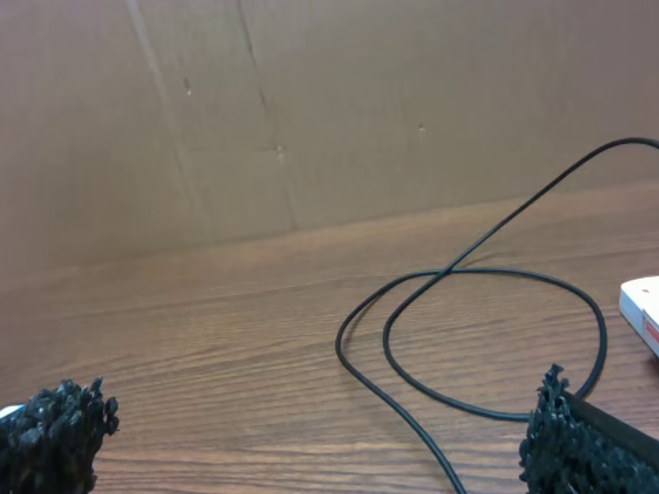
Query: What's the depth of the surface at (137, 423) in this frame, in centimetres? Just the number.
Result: 37.1
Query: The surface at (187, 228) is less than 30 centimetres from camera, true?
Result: Nope.
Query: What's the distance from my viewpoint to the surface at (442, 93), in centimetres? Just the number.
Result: 55.6
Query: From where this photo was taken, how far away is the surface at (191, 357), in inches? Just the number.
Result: 17.2
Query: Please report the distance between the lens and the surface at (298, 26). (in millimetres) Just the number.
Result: 545
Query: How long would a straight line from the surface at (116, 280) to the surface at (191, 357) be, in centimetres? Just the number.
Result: 28.1
